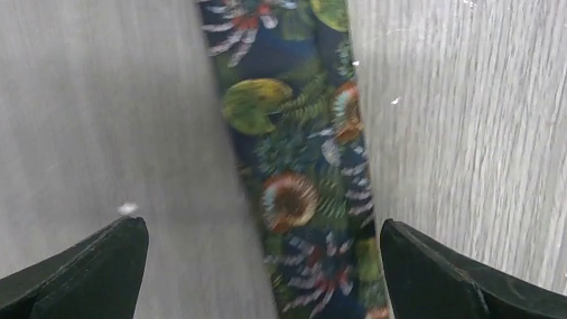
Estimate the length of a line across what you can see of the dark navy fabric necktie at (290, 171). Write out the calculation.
True span: about 4.3 cm
Opposite edges: (241, 178), (367, 161)
Apparent span = sqrt((367 - 241)^2 + (178 - 161)^2) = 127 px
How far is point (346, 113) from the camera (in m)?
0.141
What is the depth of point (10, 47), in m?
0.140
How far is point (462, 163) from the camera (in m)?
0.154
